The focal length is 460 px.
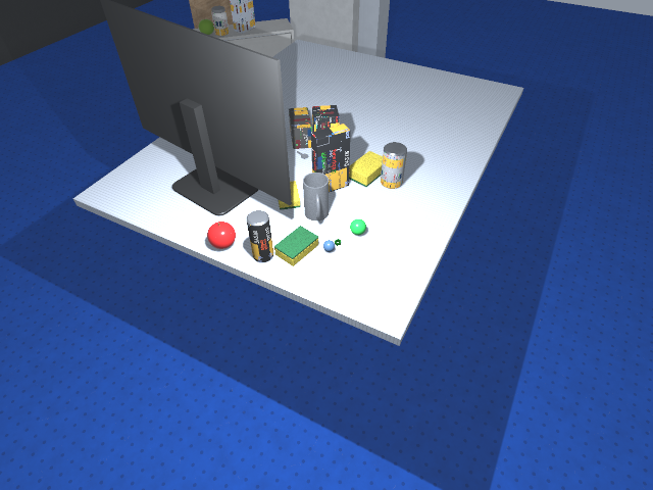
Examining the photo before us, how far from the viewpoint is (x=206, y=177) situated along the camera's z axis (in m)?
1.289

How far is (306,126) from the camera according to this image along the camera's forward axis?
144.9 cm

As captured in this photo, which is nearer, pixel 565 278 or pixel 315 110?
pixel 315 110

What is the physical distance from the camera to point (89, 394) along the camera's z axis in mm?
1711

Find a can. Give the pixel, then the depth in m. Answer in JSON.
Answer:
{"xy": [260, 236], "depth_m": 1.079}

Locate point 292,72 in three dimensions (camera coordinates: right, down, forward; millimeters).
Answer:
(-139, -700, 1872)

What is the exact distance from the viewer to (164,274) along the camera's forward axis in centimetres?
211.9

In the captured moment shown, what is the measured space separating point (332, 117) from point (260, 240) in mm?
415

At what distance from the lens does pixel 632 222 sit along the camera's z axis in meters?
2.336

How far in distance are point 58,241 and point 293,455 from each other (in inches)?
62.48

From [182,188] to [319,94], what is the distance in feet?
2.284

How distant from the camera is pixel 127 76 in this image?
4.243 feet

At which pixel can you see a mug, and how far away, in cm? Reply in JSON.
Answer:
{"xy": [315, 196], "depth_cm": 117.8}

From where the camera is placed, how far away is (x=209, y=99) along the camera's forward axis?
1.109m

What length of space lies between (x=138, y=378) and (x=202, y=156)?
986 millimetres

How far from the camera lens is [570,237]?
7.425 feet

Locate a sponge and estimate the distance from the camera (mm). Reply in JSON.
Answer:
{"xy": [296, 245], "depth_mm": 1145}

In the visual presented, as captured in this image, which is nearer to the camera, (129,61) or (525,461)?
(129,61)

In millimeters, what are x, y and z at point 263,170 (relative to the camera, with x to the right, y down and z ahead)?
(-156, -184, 1142)

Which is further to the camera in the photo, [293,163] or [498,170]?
[498,170]
